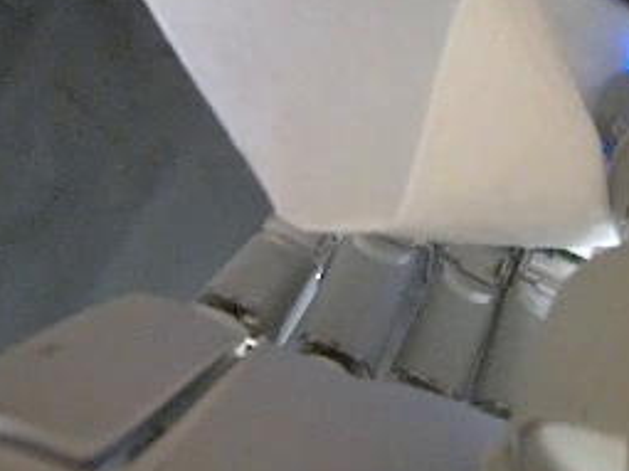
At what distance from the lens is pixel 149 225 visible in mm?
479

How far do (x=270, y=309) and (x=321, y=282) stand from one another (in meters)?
0.01

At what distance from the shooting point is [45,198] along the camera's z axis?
47.0cm

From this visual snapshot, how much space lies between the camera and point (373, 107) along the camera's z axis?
107mm

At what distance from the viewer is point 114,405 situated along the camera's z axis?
0.07 metres

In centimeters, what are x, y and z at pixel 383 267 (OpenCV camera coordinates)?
(1.4, 0.6, 10.5)

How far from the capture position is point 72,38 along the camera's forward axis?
0.44 metres

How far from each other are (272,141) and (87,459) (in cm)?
6.4

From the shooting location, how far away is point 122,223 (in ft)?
1.56

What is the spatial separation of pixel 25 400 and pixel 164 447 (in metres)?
0.01

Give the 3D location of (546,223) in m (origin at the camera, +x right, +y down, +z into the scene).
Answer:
(0.043, -0.002, 0.096)

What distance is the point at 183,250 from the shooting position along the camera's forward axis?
0.49 meters

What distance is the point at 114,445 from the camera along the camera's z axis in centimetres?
6.4

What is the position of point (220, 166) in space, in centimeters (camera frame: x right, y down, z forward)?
(-6.7, -5.0, 47.1)

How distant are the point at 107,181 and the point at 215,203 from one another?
0.08 metres

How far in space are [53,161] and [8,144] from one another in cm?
2.7

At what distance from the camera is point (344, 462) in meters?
0.06
